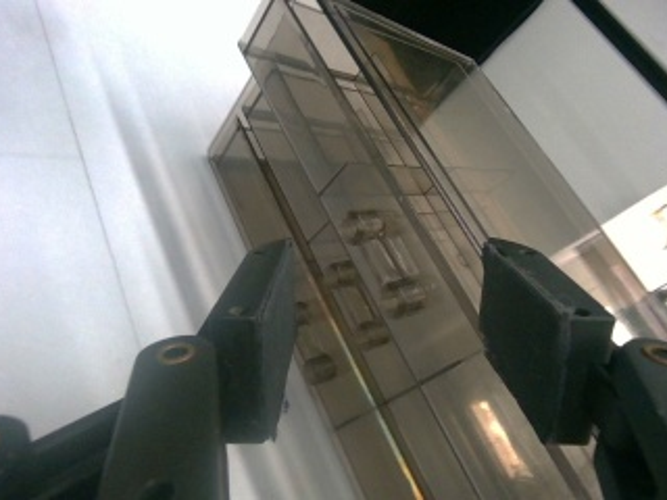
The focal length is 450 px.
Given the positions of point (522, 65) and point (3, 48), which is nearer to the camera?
point (3, 48)

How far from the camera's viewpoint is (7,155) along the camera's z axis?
180mm

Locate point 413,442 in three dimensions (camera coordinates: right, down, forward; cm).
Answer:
(2.9, 6.9, 16.1)

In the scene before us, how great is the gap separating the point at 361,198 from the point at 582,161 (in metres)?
1.641

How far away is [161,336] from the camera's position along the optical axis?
6.93 inches

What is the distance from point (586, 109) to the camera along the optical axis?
5.020 feet

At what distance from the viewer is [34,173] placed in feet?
0.598

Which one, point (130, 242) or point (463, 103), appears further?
point (463, 103)

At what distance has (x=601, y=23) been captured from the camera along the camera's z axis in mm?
993

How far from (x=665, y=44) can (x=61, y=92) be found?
5.876 feet

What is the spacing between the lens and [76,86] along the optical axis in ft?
0.713

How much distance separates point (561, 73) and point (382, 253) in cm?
174.5

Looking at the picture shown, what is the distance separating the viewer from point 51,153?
0.191 metres

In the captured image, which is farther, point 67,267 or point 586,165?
point 586,165

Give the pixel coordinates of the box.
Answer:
(399, 157)

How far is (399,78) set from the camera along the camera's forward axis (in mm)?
225

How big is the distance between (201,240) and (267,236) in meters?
0.031

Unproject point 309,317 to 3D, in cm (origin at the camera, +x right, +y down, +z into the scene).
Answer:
(-1.0, 2.9, 19.3)
